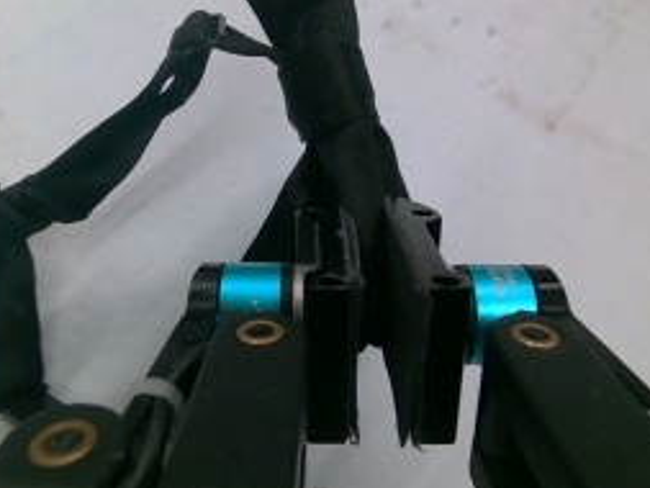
depth of pixel column 456, row 116
I need it in mm. -> The camera is 196 millimeters from pixel column 456, row 116.
What distance is pixel column 456, row 78 from the camera at in mm? -> About 203 millimeters.
How far away does pixel column 1, row 484 sit from the point where this was shot in mm? -> Approximately 49 millimeters.
How far from the camera would you say pixel column 574, row 3 is in mm? -> Roughly 224 millimeters from the viewpoint.
Which is further into the scene, pixel column 448, row 258 or pixel column 11, row 368? -> My answer is pixel column 448, row 258.
Give me the depth of pixel column 584, row 183. I need it in mm. -> Maybe 190 millimeters.
